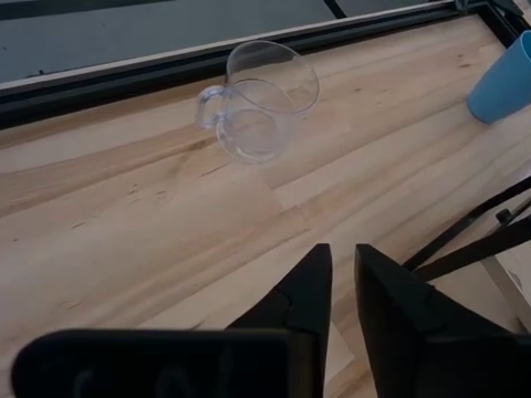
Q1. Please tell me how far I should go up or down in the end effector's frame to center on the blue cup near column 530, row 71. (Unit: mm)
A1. Up: 59 mm.

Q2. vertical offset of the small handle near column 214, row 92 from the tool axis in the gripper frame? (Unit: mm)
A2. Up: 42 mm.

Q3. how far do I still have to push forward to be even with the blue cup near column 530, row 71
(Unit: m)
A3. 0.340 m.

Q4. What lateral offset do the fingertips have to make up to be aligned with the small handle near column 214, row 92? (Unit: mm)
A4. Left: 82 mm.

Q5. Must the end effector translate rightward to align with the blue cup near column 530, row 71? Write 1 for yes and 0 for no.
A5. 1

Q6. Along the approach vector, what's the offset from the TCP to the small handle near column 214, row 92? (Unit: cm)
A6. 17.3 cm.

